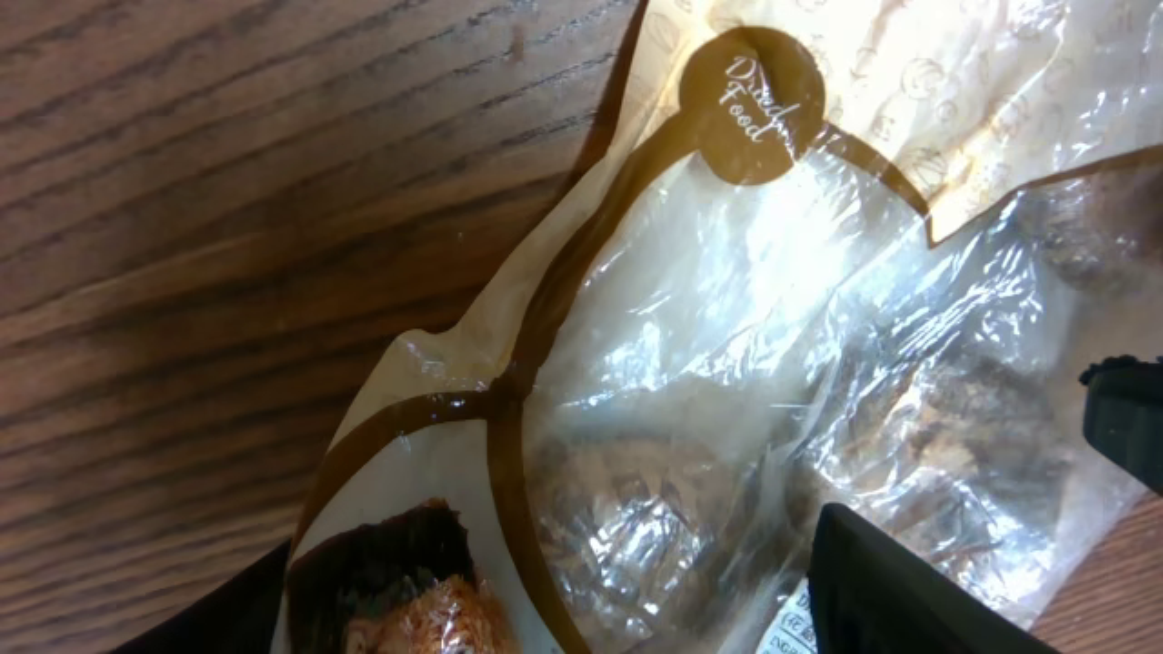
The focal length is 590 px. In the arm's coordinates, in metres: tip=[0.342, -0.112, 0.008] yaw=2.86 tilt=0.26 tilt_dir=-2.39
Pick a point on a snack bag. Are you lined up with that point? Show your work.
Snack bag: at (789, 327)
Spot straight below the gripper: (570, 507)
Error right in the image ≈ 0.036 m
Error up in the image ≈ 0.032 m
Image right, in the arm's axes = (cos(yaw), sin(yaw)) = (cos(2.86), sin(2.86)) = (-0.961, 0.278)
Image up, in the arm's axes = (-sin(yaw), cos(yaw)) = (-0.278, -0.961)
Move = error right * image right + error up * image up = 0.036 * (-0.961, 0.278) + 0.032 * (-0.278, -0.961) = (-0.043, -0.021) m
New position = tip + move = (0.342, -0.112) + (-0.043, -0.021) = (0.299, -0.133) m
Length of the move = sqrt((-0.043)^2 + (-0.021)^2) = 0.048 m
Lined up (within 0.02 m)? 0.048 >= 0.02, so no
